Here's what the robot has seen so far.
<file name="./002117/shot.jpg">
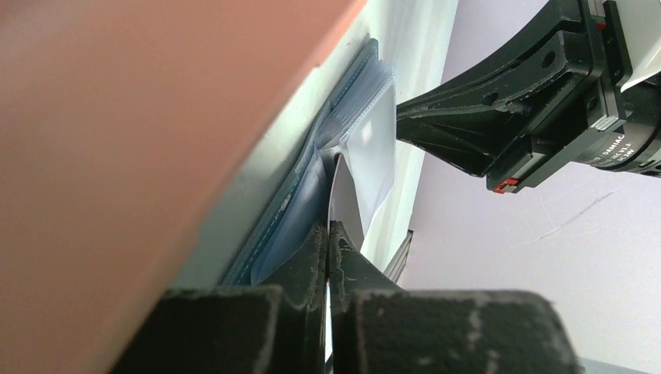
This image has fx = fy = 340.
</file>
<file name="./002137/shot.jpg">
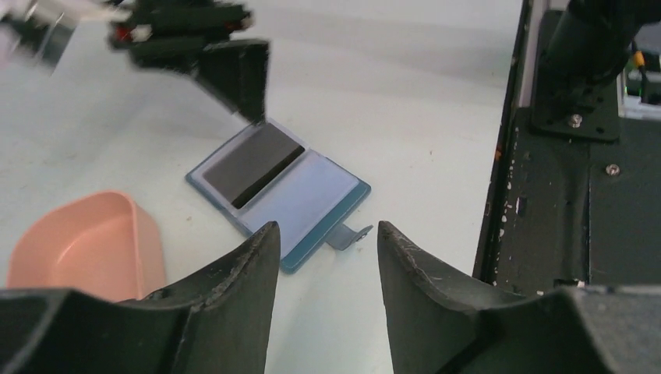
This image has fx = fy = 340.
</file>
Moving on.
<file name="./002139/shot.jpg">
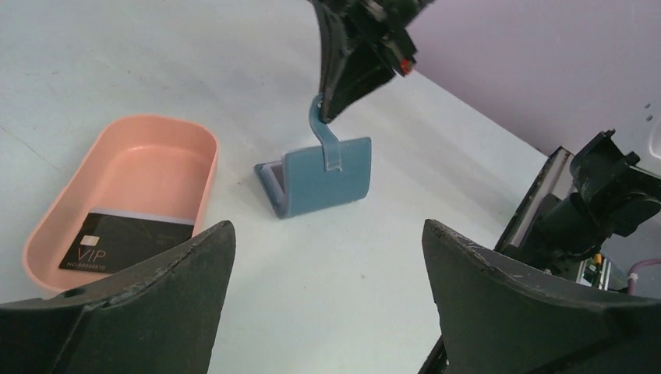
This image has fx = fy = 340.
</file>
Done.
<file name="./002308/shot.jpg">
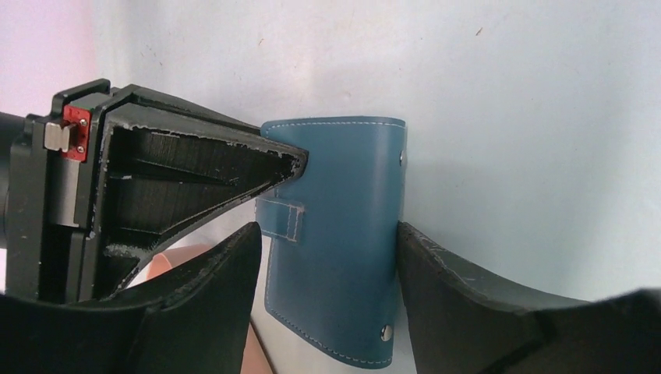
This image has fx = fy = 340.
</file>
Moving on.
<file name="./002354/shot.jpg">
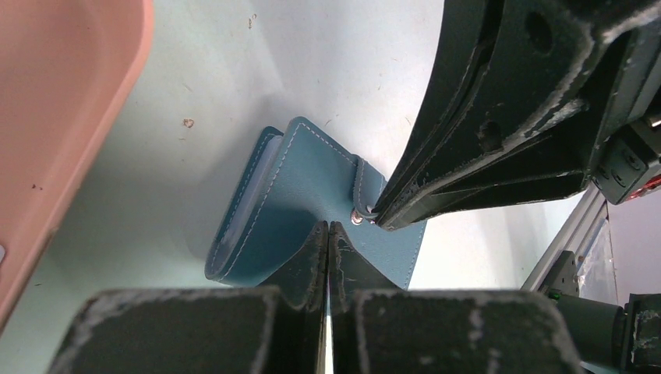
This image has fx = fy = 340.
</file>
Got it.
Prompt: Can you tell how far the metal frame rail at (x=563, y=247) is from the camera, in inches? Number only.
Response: 16.5

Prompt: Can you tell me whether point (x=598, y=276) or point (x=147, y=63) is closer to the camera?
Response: point (x=147, y=63)

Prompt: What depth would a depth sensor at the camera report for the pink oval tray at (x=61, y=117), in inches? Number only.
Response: 4.4

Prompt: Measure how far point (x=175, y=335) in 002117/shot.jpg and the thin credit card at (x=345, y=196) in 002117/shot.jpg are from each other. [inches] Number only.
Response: 5.3

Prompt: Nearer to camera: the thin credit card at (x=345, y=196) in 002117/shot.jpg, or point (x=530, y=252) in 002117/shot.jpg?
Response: thin credit card at (x=345, y=196) in 002117/shot.jpg

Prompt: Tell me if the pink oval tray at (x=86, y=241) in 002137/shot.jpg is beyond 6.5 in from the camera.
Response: Yes

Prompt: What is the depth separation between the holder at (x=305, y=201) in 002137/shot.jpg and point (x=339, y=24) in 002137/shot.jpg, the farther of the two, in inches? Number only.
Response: 6.0

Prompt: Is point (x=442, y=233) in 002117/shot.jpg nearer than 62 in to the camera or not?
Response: Yes

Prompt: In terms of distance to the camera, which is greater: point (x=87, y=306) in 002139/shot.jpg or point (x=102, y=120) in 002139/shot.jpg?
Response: point (x=102, y=120) in 002139/shot.jpg

